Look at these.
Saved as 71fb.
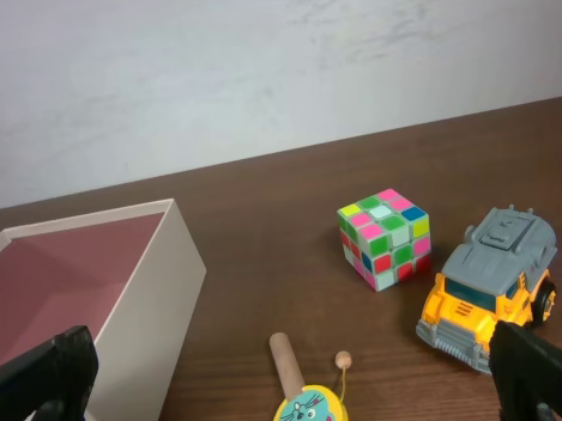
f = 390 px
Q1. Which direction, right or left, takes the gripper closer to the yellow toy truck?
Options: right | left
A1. right

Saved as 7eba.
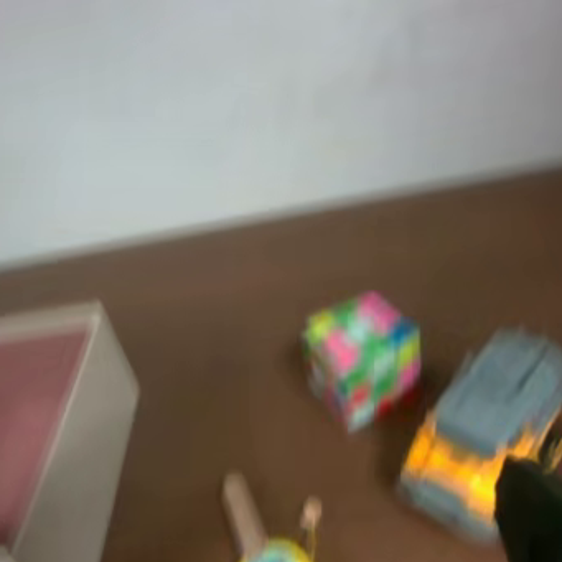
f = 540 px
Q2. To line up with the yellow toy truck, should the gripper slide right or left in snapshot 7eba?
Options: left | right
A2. right

